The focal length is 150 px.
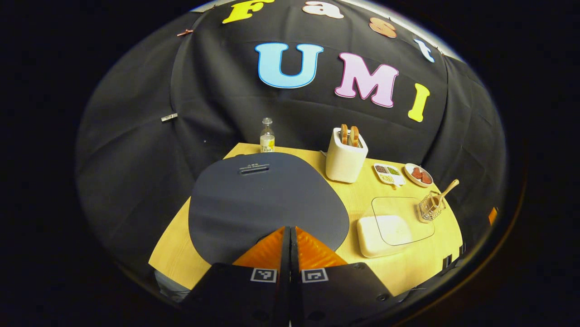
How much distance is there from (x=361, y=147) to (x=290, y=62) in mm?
548

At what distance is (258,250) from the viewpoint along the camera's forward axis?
0.10 metres

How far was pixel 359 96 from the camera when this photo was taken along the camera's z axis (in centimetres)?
59.7

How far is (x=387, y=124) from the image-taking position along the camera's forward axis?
0.66 meters

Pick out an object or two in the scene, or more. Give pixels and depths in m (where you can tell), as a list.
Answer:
- tabletop (394, 268)
- rice box (380, 234): 0.295 m
- rice cooker (267, 204): 0.182 m

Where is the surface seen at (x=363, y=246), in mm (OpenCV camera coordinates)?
(186, 231, 280)

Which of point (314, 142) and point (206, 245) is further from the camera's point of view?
point (314, 142)

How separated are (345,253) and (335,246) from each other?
226mm

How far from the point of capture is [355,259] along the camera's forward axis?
26.6 cm

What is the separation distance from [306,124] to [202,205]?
0.65 metres

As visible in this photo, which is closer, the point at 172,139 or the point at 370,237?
the point at 370,237

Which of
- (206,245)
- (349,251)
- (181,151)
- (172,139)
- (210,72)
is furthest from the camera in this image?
(181,151)

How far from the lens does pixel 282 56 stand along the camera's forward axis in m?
0.50

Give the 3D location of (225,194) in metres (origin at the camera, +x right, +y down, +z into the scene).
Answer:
(-0.093, 0.045, 0.190)

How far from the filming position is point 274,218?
0.17 m

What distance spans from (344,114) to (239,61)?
2.062 feet

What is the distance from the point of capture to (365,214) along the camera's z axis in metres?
0.40

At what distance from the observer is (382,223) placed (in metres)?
0.34
